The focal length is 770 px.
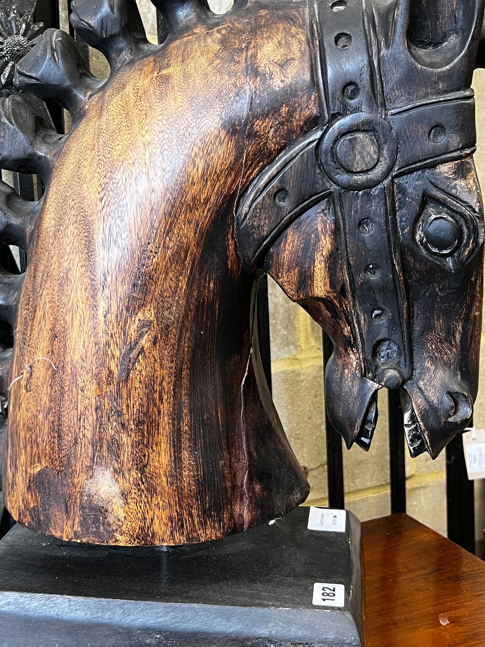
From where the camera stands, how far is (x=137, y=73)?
1.77 feet

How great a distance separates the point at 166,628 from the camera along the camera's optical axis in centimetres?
57

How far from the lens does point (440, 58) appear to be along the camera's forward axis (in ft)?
1.59

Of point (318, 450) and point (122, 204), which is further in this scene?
point (318, 450)

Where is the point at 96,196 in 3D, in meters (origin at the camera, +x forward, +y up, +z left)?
(0.54, 0.09, 0.10)

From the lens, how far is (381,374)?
1.75 feet

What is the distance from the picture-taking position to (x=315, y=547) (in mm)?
656

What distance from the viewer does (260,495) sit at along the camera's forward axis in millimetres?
603

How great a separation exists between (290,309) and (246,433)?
54cm

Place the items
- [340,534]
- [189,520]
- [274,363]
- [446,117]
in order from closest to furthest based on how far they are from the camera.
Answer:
[446,117], [189,520], [340,534], [274,363]

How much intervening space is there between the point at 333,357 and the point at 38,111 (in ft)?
1.15

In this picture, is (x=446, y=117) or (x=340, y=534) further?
(x=340, y=534)

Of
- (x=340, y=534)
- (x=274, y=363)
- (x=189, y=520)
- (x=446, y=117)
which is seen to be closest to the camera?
(x=446, y=117)

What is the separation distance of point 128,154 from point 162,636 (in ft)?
1.15

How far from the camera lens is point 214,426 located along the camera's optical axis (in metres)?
0.58

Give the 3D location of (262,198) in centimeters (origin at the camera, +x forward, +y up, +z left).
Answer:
(52, 8, -1)

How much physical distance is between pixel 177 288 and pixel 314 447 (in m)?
0.69

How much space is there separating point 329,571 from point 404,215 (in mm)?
292

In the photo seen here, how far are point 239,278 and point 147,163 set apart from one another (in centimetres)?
11

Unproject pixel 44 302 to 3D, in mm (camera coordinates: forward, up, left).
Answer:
(565, 16, 146)

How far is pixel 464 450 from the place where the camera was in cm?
124

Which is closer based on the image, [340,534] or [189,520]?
[189,520]

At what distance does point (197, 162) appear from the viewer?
1.69 ft
